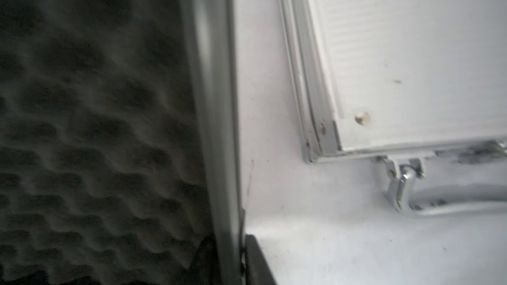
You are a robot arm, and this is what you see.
Prompt: The silver case near column 422, row 53 sits on which side of the fingers, left or right?
Response: right

Prompt: How much up-down offset separates the silver case near column 422, row 53 from the TCP's approach line in the tool frame? Measure in cm. Use signs: + is down.
Response: -8

Prompt: Ignoring left-right and up-down, how far ahead of the fingers along the gripper's axis is the silver case near column 422, row 53? Measure in cm.
Response: 5

